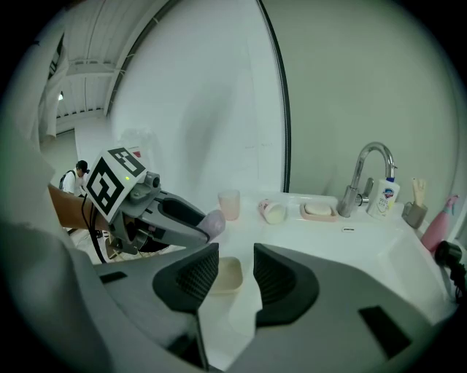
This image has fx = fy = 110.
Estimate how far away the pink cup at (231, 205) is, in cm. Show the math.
Actual span ≈ 6.4 cm
Edge pixels: (220, 205), (239, 205)
Span in pixels = 239 − 220 = 19 px
Depth = focal length × actual span / span in pixels = 110 × 6.4 / 19 = 37.1 cm
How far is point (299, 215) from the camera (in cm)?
35.0
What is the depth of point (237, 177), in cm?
51.9
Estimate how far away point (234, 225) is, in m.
0.370
